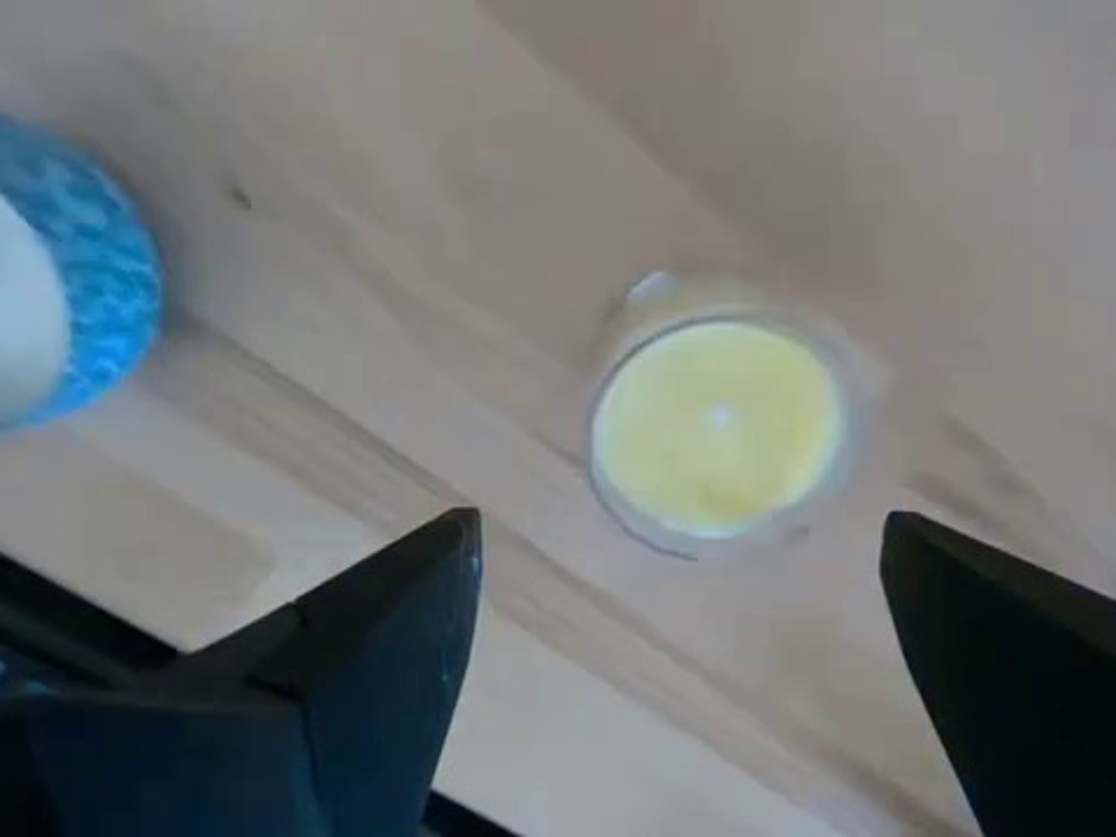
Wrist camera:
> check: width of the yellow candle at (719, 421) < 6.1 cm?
yes
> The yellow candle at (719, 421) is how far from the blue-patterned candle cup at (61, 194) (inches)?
approx. 5 in
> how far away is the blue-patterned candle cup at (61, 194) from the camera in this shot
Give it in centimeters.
approx. 14 cm
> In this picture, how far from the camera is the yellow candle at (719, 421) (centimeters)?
approx. 14 cm
